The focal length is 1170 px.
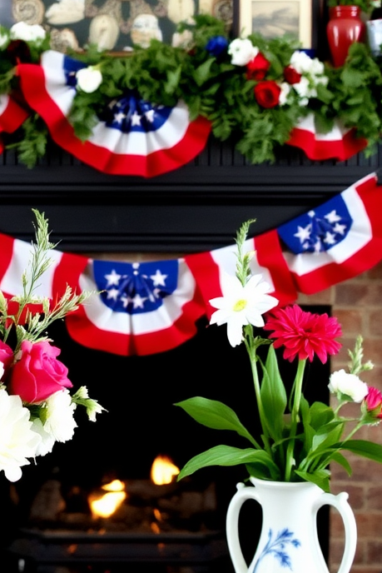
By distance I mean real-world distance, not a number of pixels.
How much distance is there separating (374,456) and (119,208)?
1.80m

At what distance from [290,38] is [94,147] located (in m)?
0.61

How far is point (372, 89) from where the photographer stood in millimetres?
3062

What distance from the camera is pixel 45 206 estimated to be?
3141 millimetres

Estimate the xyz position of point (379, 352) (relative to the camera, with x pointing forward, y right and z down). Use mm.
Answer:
(3382, 537, 189)

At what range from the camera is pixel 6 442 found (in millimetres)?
1040

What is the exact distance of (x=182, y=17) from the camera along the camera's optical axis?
3.22 meters

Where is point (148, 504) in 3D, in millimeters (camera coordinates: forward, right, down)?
(3397, -123, 633)

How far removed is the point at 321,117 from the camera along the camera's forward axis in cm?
305

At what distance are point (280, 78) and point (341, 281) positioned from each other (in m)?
0.57

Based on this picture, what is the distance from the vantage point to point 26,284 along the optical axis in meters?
1.18

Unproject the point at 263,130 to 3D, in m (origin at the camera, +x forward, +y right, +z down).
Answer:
(2.98, 0.18, -0.39)

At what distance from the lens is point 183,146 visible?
3.04 metres

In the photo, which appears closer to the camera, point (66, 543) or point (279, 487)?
point (279, 487)

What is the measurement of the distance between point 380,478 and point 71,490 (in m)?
0.89

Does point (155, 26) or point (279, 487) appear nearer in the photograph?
point (279, 487)

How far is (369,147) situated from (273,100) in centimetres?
29

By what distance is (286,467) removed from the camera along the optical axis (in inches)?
54.7

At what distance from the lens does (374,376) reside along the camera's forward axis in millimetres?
3373

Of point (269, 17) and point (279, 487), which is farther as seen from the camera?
point (269, 17)

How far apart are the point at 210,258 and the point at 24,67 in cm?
70
